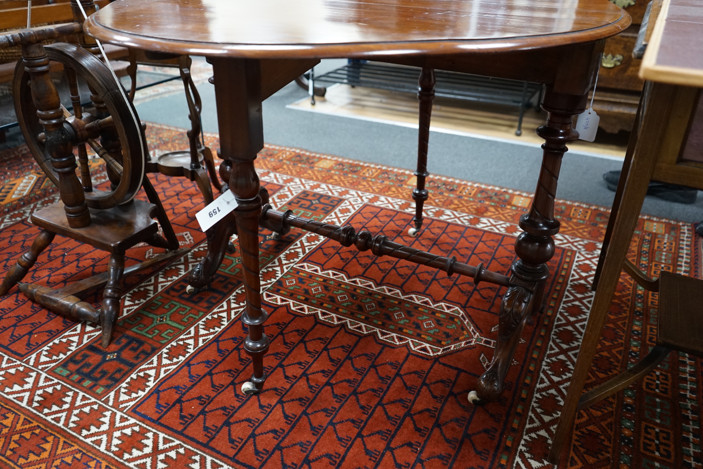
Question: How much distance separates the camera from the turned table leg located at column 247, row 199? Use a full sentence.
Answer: The distance from the camera to the turned table leg located at column 247, row 199 is 128 centimetres.

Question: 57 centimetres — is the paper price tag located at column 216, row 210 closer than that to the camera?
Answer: No

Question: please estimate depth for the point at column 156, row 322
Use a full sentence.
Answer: The point at column 156, row 322 lies at roughly 167 centimetres from the camera.

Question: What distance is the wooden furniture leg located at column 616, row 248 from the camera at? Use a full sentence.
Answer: Measured from the camera, the wooden furniture leg located at column 616, row 248 is 112 centimetres away.

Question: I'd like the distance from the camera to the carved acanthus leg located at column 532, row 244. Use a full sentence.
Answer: The distance from the camera to the carved acanthus leg located at column 532, row 244 comes out to 151 centimetres.

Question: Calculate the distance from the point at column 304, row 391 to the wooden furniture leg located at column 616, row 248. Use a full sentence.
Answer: Measured point to point, the point at column 304, row 391 and the wooden furniture leg located at column 616, row 248 are 69 centimetres apart.

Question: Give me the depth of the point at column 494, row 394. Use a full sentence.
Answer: Seen from the camera, the point at column 494, row 394 lies at a depth of 142 centimetres.

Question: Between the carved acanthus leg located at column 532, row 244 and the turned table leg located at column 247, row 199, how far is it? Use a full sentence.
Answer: distance from the turned table leg located at column 247, row 199 to the carved acanthus leg located at column 532, row 244 is roughly 62 centimetres

